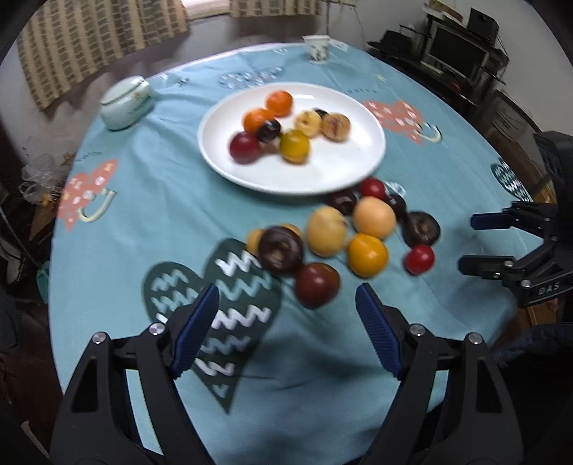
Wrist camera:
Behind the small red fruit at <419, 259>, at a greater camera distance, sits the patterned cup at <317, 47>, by 24.1 centimetres.
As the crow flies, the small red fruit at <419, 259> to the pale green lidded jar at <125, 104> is 53.9 centimetres.
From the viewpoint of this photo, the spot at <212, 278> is 19.7 centimetres away.
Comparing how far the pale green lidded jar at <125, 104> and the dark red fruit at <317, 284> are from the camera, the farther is the pale green lidded jar.
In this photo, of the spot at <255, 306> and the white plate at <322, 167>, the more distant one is the white plate at <322, 167>.
